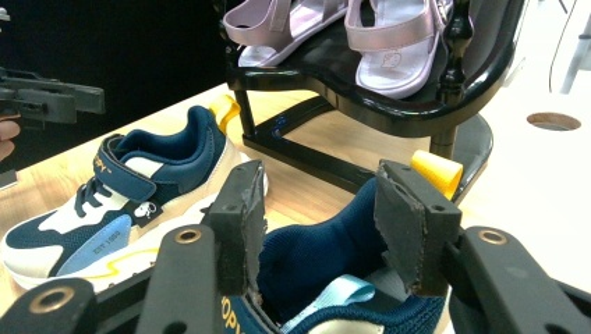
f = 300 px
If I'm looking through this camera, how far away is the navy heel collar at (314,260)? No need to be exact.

Approx. 6 inches.

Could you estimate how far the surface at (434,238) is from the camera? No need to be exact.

Approx. 3 inches.

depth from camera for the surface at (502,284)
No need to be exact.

Approx. 2 inches.

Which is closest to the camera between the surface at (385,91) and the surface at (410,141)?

The surface at (385,91).

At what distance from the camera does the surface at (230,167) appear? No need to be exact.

Approx. 11 inches.

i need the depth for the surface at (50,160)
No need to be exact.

Approx. 18 inches.

